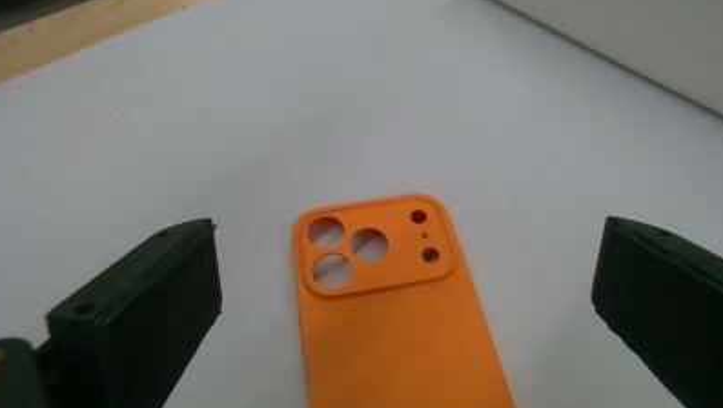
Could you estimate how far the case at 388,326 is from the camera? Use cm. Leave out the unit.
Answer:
15.9
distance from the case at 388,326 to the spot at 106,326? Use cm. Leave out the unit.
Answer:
11.8
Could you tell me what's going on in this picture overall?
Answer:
An orange phone case lies on a plain white or light grey surface, running off the bottom edge of the view. Two dark gripper fingers reach in from the left and right, with the case between them. A strip of light wood shows in the top left corner, and a pale flat shape fills the top right.
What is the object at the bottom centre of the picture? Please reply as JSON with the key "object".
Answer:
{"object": "phone case"}
